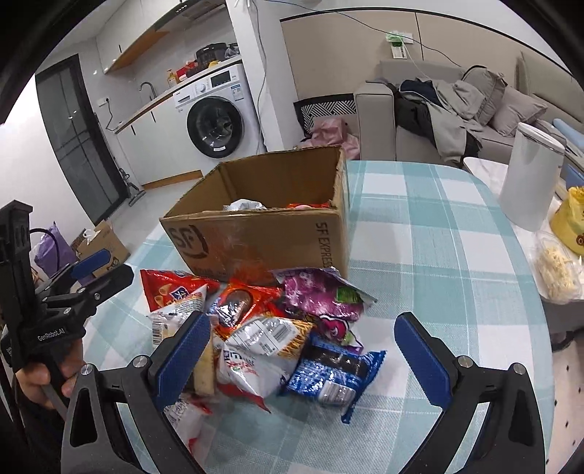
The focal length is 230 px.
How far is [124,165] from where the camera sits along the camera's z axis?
2.020 metres

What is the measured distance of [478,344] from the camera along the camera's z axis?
0.558 feet

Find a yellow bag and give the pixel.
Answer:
(569, 219)

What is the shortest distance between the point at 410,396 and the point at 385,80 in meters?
2.057

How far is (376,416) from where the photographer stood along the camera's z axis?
0.506 ft

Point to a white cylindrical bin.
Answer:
(529,174)

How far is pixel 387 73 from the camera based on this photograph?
131.5 centimetres

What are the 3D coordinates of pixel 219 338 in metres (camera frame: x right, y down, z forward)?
(-0.090, 0.093, 0.217)

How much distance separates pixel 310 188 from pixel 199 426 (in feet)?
1.167

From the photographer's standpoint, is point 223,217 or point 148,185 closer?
point 223,217

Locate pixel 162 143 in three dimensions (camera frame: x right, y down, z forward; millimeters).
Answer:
(-1438, -1122, 1767)

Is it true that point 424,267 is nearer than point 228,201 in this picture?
Yes

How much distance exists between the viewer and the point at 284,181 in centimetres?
34.6

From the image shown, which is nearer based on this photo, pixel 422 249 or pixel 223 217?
pixel 223 217

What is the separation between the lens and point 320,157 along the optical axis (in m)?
0.306

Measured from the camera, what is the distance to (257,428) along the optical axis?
163 mm

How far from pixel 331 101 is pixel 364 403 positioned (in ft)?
6.979

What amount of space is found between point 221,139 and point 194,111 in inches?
12.75

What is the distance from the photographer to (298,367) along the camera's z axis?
181 mm
